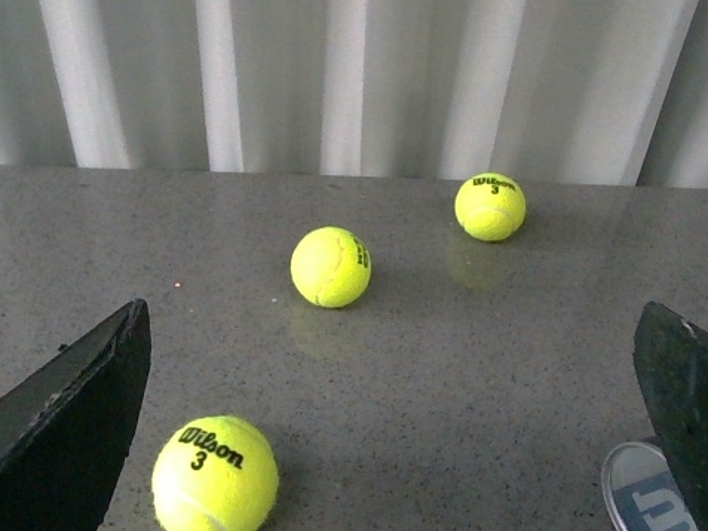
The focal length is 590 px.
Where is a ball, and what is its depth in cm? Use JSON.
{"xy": [217, 470], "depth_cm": 31.0}
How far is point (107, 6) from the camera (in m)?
0.608
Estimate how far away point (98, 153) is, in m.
0.698
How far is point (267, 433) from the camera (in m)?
0.398
